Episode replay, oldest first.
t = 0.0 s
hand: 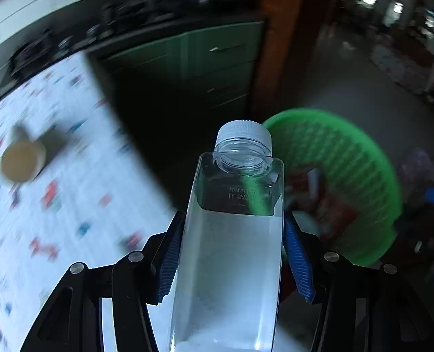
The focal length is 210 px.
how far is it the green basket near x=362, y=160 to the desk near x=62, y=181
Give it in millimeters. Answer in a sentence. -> The vector from the green basket near x=362, y=160 to the desk near x=62, y=181 has a length of 488 millimetres.
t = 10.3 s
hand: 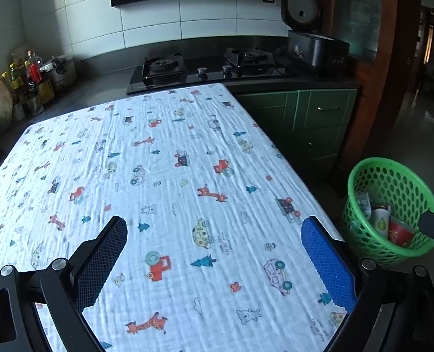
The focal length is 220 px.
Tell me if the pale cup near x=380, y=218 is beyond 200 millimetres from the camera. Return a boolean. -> true
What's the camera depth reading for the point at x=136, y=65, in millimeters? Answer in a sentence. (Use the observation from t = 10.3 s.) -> Seen from the camera, the point at x=136, y=65 lies at a depth of 1051 millimetres.
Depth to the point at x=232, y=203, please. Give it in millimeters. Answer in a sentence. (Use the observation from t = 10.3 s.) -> The estimated depth of the point at x=232, y=203 from the camera is 341 millimetres.
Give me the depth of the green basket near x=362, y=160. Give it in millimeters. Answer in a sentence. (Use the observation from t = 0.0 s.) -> Looking through the camera, the green basket near x=362, y=160 is about 328 millimetres away.
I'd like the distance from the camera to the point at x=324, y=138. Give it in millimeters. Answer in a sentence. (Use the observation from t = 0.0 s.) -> Measured from the camera, the point at x=324, y=138 is 364 millimetres away.
